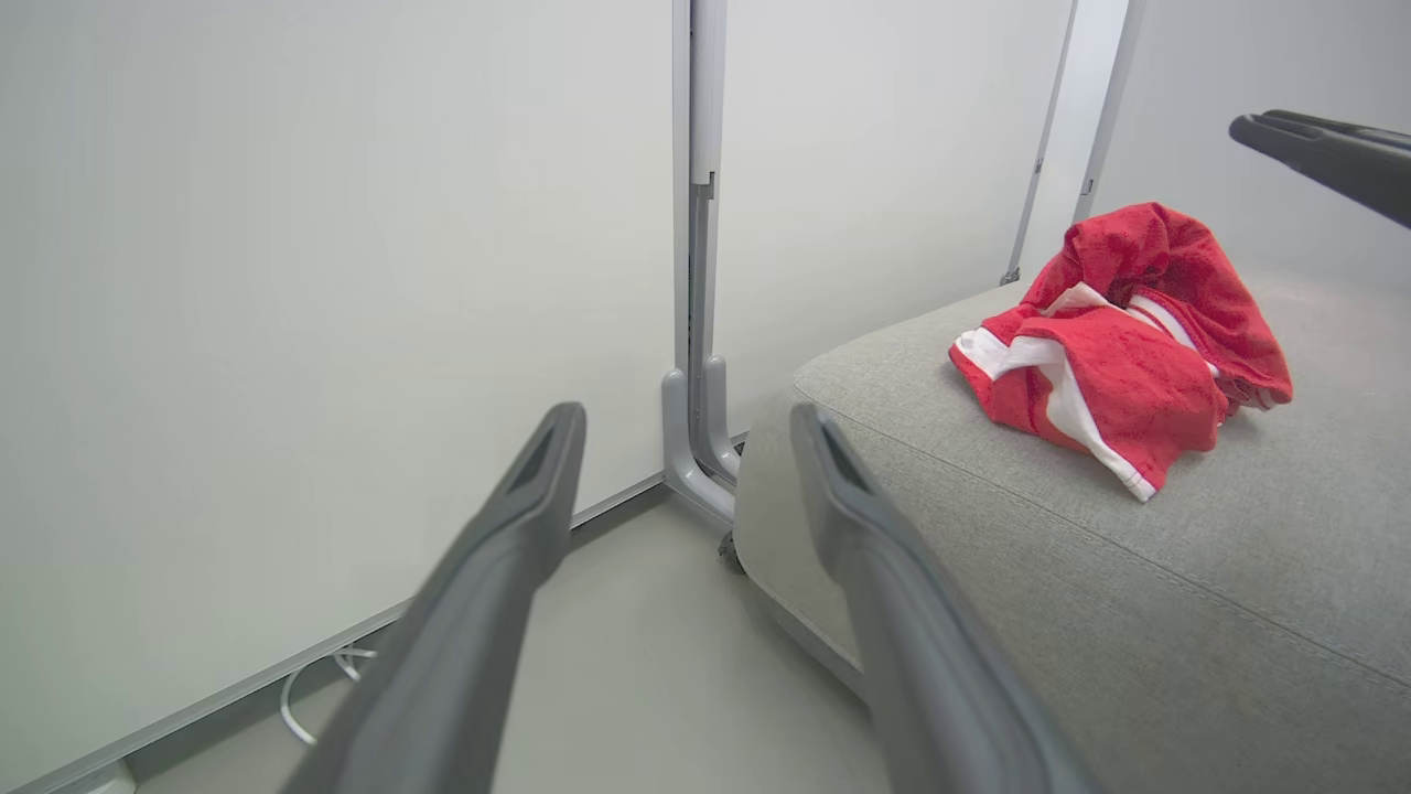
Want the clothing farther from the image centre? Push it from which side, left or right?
left
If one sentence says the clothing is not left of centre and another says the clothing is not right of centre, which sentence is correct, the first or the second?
the first
